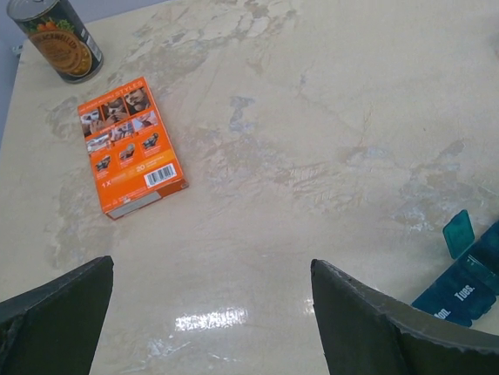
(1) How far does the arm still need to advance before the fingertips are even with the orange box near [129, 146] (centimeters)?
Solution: About 24.7 centimeters
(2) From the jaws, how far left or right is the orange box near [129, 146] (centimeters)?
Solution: Left by 11.0 centimeters
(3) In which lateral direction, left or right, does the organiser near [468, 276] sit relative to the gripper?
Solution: Right
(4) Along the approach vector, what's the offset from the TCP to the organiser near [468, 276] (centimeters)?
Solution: About 6.2 centimeters
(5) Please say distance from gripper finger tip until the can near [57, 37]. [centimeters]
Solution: About 44.2 centimeters
